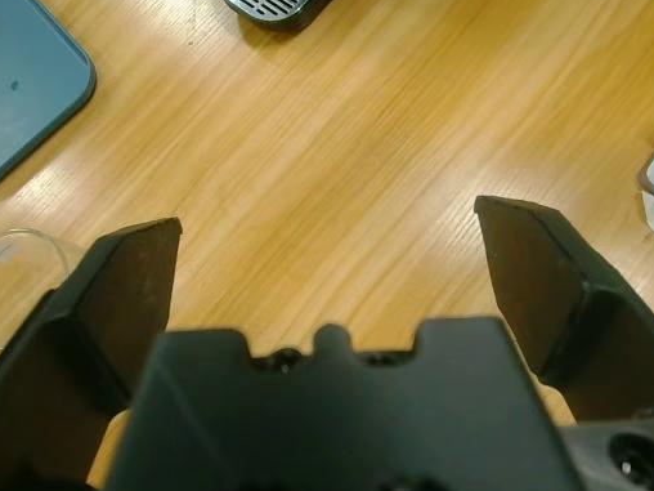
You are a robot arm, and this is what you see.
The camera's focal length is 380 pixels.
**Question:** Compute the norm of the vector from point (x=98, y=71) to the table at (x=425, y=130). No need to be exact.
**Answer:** My estimate is 30 cm.

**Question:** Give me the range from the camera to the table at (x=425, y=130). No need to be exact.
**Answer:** It's 30 cm away.

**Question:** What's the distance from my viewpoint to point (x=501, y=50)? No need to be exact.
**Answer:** Somewhere near 31 cm.

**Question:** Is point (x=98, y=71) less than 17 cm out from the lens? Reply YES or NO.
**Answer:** NO

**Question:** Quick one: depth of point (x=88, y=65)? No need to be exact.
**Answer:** Close to 34 cm.

